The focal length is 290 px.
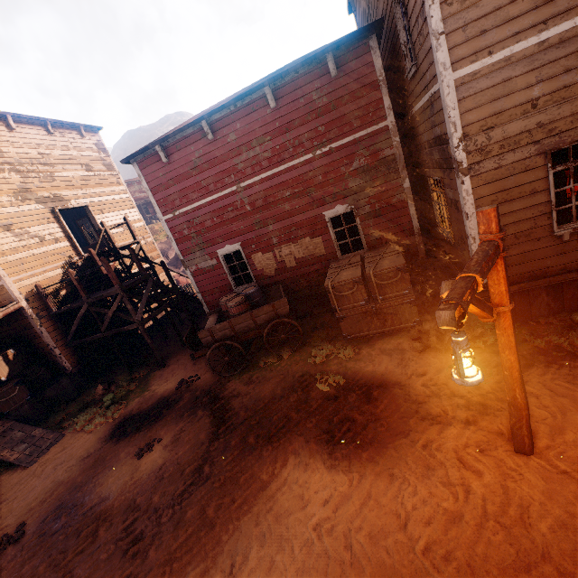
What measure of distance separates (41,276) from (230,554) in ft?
40.6

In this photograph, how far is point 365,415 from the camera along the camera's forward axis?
546 cm

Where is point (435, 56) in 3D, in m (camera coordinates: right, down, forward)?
(2.45, -3.88, 4.82)

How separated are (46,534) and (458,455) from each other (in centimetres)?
768

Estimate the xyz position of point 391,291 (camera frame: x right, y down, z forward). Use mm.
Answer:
(2609, 57, 7355)

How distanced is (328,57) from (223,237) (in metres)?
5.88

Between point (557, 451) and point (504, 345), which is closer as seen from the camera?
point (504, 345)

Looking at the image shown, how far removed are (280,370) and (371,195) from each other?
568 cm

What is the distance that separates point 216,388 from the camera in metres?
8.27

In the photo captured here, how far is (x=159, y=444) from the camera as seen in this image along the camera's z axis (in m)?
6.88

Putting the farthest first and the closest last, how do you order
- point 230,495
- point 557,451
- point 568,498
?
1. point 230,495
2. point 557,451
3. point 568,498

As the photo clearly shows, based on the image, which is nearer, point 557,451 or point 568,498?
point 568,498

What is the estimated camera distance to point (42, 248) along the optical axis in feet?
38.6

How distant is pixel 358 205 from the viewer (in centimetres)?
867

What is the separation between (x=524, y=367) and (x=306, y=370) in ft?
14.7

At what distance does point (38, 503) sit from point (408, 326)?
9638 mm

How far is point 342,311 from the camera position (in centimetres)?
776

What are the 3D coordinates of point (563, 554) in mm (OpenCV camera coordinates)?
(2782, 2691, 2934)

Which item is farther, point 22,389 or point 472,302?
point 22,389

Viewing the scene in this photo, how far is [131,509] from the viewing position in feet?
17.8

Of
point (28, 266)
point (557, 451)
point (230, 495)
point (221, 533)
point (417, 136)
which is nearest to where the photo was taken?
point (557, 451)

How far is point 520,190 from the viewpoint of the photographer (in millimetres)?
5234

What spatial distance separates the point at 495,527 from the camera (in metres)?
3.31
